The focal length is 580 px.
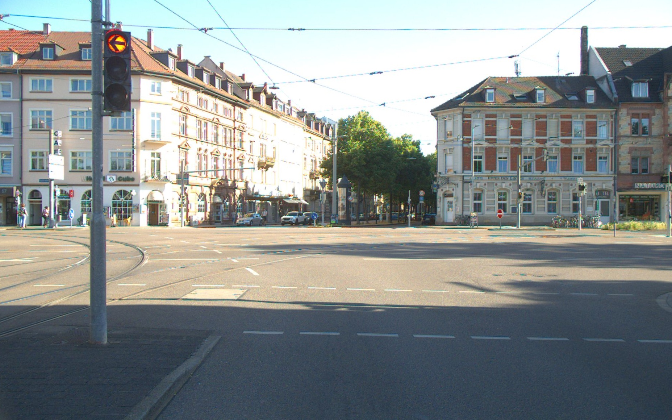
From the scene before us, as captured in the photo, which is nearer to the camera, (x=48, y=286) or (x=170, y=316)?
(x=170, y=316)

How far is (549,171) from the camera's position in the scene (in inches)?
2286

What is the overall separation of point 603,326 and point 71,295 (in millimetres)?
8156

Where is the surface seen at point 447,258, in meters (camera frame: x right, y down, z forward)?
(3.30, 1.36, 17.36)

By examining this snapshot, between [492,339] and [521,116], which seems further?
[521,116]

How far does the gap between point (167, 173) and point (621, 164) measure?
148 feet

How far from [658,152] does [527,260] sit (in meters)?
49.2

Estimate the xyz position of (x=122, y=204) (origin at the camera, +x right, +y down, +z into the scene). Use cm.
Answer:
(-2081, -49, 5731)

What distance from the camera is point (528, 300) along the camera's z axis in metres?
9.86

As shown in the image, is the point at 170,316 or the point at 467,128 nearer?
the point at 170,316

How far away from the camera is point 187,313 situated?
7.90 meters

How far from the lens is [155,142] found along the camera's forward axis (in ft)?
189

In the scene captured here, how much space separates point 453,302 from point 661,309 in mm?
3248

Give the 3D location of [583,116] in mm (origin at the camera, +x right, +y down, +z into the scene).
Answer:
(24546, -8904, 57948)

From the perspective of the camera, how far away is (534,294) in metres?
10.5

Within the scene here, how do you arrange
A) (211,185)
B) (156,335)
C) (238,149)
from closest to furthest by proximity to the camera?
(156,335)
(211,185)
(238,149)

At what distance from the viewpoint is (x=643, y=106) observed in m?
58.0

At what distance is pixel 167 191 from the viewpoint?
193 feet

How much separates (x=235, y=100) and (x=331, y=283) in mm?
64251

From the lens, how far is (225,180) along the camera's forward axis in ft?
233

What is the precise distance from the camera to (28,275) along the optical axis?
12.2 metres

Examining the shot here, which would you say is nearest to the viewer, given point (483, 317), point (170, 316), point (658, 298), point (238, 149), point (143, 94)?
point (170, 316)

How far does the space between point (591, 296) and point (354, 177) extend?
200 ft
